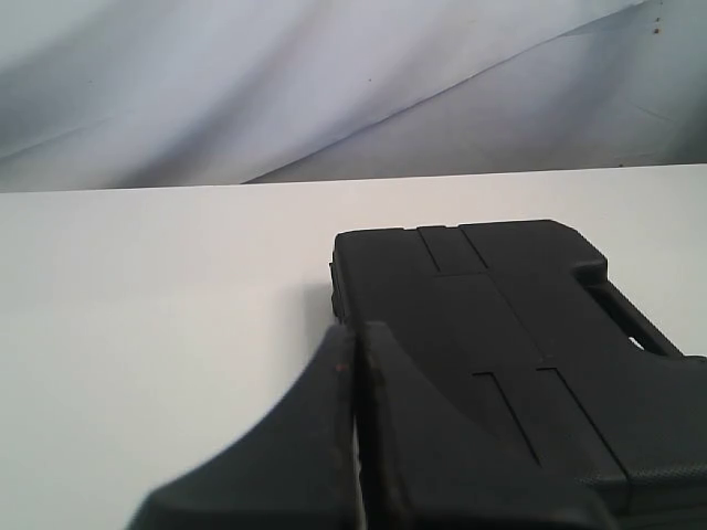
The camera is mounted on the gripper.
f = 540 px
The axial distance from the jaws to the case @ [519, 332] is 0.195m.
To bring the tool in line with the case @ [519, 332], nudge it right.
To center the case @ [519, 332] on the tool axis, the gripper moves 0.102m right and 0.100m down.
